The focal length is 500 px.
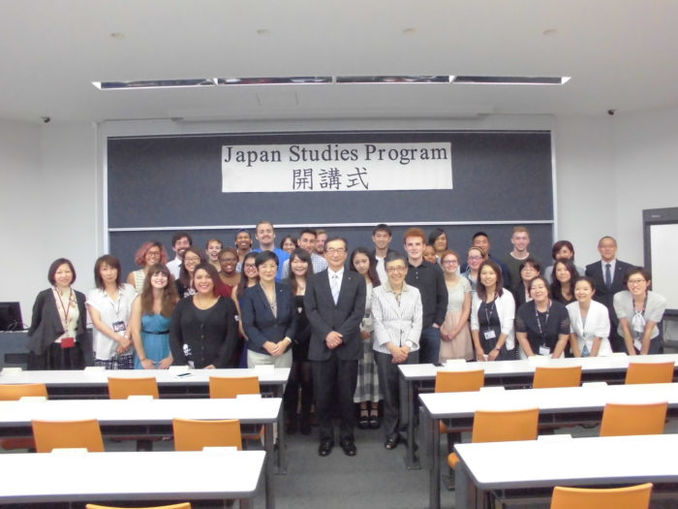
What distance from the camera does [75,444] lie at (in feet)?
7.54

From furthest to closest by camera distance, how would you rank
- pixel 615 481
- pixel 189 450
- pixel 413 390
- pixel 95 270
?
pixel 95 270
pixel 413 390
pixel 189 450
pixel 615 481

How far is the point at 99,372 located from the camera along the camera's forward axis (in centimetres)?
351

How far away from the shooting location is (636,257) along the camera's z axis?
6570 millimetres

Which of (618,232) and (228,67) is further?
(618,232)

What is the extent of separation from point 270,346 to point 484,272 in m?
1.80

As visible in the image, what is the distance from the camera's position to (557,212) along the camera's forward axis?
6.44m

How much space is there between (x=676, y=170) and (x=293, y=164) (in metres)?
4.80

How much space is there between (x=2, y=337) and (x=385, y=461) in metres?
4.03

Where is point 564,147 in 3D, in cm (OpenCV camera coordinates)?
(295, -140, 656)

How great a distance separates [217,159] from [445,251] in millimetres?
3200

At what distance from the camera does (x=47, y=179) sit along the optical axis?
6488 mm

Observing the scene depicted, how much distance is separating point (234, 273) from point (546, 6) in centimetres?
325

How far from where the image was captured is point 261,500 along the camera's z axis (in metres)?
3.06

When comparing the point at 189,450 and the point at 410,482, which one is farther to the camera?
the point at 410,482

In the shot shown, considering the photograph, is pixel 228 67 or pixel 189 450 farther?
pixel 228 67

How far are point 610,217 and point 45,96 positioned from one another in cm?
696

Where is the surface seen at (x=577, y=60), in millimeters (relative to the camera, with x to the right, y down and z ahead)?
(2210, -1793, 4633)

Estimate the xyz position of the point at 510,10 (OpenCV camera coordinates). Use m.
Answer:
(1.27, -1.80, 3.68)

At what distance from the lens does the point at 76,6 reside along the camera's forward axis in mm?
3520

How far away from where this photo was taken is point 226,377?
3.00 m

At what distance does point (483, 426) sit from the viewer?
2311mm

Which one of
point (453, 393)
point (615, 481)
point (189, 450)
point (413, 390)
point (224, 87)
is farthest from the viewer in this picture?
point (224, 87)
